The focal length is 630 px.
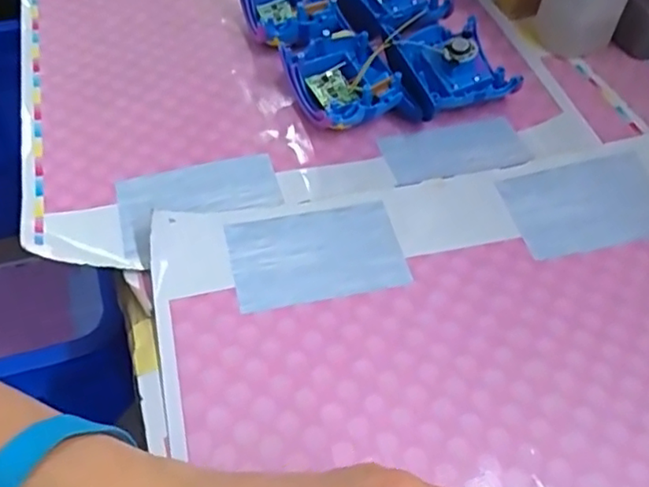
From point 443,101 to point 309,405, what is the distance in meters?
0.258

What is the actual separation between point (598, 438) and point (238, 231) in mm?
243

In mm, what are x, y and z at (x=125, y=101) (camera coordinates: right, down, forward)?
(-156, -112, 493)

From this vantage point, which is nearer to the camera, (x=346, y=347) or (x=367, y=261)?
(x=346, y=347)

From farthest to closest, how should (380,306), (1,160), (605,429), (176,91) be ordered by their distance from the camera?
(1,160) → (176,91) → (380,306) → (605,429)

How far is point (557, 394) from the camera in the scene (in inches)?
13.75

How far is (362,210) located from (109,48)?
0.904 ft

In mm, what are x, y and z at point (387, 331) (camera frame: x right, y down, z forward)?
(37, 52, 370)

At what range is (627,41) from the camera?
549mm

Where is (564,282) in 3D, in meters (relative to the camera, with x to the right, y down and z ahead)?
(0.152, 0.025, 0.397)

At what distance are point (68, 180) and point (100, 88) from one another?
0.100 metres

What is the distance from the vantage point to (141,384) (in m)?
0.349

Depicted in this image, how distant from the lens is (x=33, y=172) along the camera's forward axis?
0.437 metres

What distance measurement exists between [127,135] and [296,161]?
5.04 inches

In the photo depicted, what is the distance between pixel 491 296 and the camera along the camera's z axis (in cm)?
39.0

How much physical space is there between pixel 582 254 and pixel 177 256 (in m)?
0.264

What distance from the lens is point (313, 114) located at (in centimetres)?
46.0

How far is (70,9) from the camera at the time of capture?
0.565 m

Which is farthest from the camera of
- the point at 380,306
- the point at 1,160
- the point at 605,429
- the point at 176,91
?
the point at 1,160

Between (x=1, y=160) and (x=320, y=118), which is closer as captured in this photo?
(x=320, y=118)

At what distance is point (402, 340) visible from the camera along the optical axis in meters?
0.366

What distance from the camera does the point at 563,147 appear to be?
1.525 feet

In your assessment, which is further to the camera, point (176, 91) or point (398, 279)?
point (176, 91)
